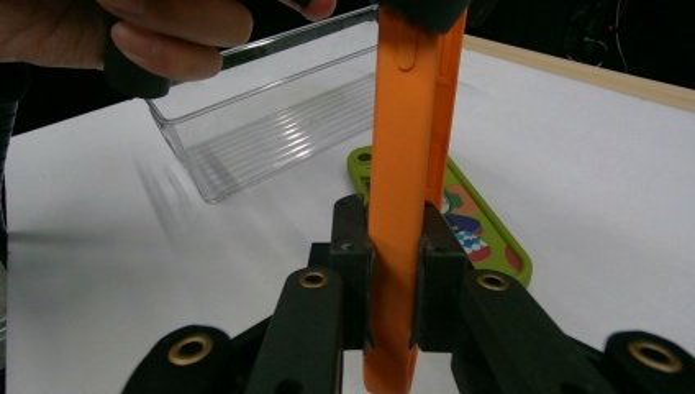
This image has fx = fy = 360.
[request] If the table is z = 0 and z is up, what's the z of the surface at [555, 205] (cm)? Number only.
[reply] 0.0
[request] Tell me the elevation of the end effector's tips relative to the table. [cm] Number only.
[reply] 9.6
